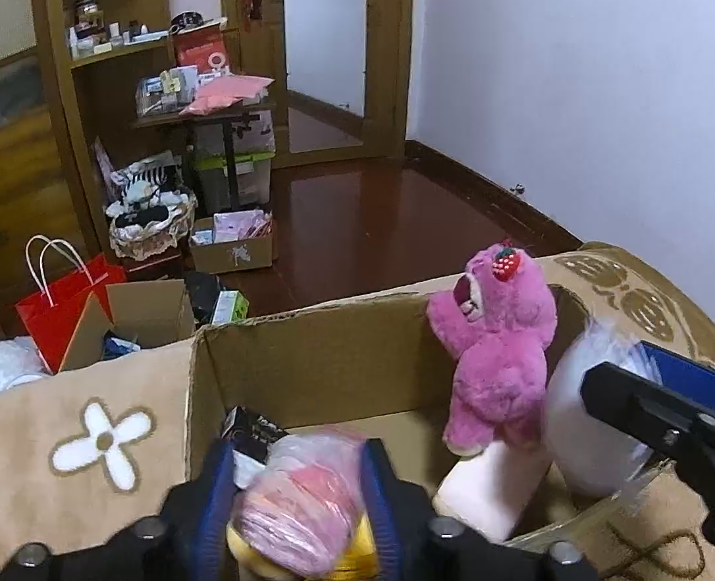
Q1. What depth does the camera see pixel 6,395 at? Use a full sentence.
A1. The distance between the lens and pixel 6,395 is 26.9 centimeters.

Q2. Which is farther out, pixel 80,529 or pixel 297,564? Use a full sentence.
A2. Between pixel 80,529 and pixel 297,564, the greater distance from the camera belongs to pixel 80,529.

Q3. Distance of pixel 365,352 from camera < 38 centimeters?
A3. yes

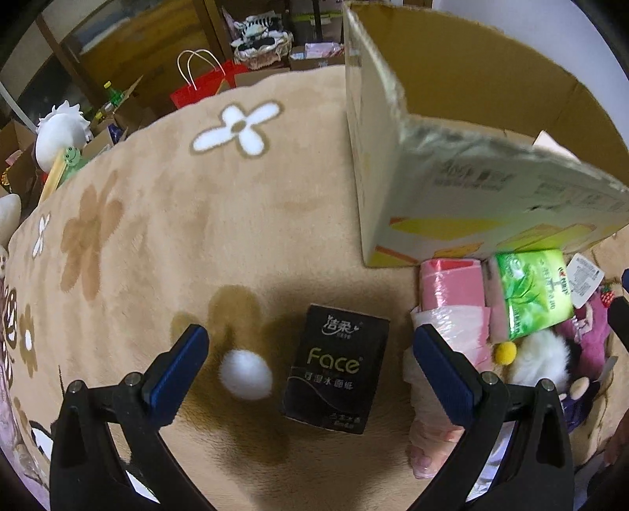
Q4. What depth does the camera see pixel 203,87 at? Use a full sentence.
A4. The distance between the lens and pixel 203,87 is 49.7 centimeters.

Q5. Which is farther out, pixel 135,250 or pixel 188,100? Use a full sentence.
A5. Between pixel 135,250 and pixel 188,100, the greater distance from the camera belongs to pixel 188,100.

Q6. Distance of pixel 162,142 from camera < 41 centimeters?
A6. yes

